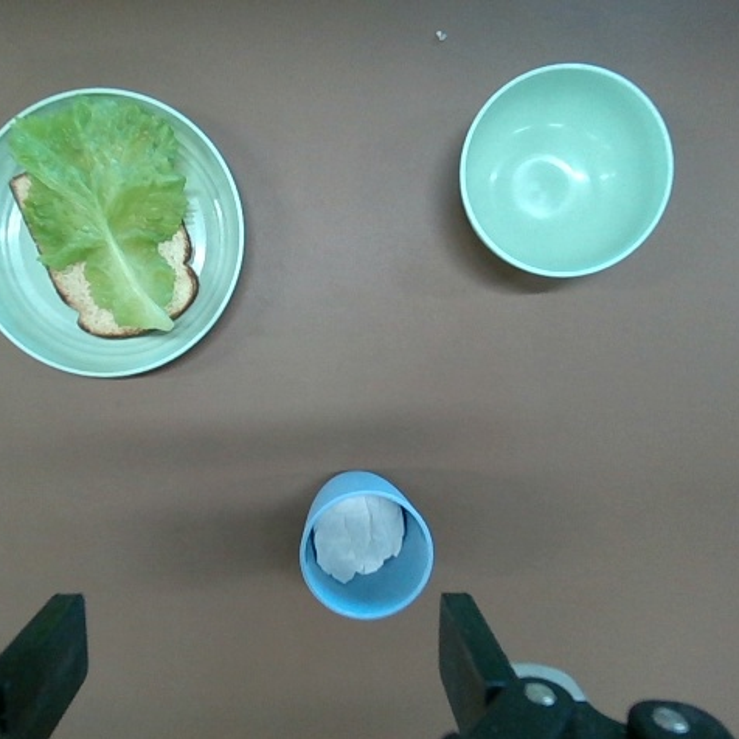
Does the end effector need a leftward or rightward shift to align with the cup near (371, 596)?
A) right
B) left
A)
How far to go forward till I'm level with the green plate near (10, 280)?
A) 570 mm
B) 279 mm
B)
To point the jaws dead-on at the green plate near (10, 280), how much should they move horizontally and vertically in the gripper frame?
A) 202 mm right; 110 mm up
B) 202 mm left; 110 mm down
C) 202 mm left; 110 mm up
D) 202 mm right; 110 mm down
C)
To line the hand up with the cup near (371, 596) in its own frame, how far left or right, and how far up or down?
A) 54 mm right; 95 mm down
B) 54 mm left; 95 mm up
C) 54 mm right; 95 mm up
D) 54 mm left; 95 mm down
A)
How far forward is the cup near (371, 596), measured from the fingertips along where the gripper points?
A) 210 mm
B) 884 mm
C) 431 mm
A)
